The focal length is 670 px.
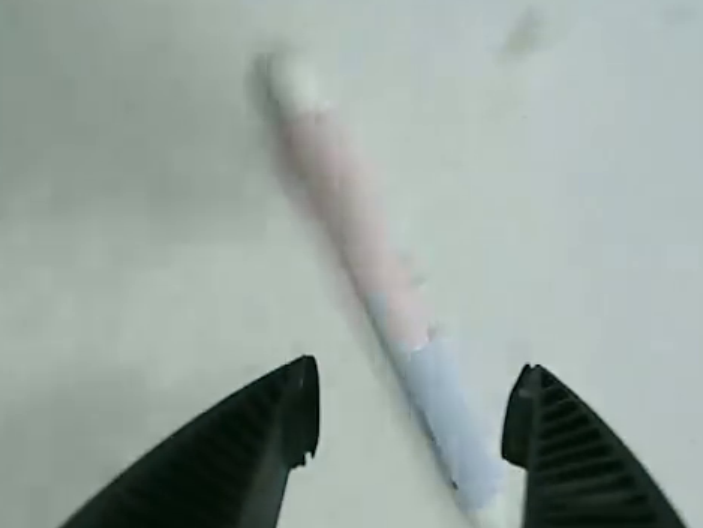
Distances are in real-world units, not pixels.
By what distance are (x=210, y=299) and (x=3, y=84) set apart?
0.070m

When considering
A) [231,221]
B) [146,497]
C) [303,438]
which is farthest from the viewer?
[231,221]

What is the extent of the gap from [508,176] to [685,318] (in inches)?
3.27

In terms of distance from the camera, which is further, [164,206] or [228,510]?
[164,206]

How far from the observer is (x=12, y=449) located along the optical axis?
0.171 meters

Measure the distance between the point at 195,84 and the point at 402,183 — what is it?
2.41 inches

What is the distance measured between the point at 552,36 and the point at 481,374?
10.2 cm

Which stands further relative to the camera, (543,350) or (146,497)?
(543,350)

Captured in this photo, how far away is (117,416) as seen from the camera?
17.7 cm

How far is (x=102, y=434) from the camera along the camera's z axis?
0.579 ft

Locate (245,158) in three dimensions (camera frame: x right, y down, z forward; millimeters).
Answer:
(-28, -28, 176)

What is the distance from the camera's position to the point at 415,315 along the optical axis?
0.643 feet

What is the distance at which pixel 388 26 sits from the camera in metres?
0.182

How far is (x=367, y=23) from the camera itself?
18.0 cm

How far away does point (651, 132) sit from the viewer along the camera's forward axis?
21.2 cm

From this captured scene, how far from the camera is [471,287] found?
20.1cm

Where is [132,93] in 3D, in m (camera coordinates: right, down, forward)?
(-0.053, -0.042, 0.166)

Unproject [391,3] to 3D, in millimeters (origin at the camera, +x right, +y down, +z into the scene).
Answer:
(11, -69, 181)

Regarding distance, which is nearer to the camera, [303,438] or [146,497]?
[146,497]

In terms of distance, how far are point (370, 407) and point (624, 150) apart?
111 millimetres

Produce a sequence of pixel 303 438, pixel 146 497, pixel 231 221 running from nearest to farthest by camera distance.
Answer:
pixel 146 497
pixel 303 438
pixel 231 221

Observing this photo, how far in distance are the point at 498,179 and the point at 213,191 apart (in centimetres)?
8.2

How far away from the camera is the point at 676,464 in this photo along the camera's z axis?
0.766ft
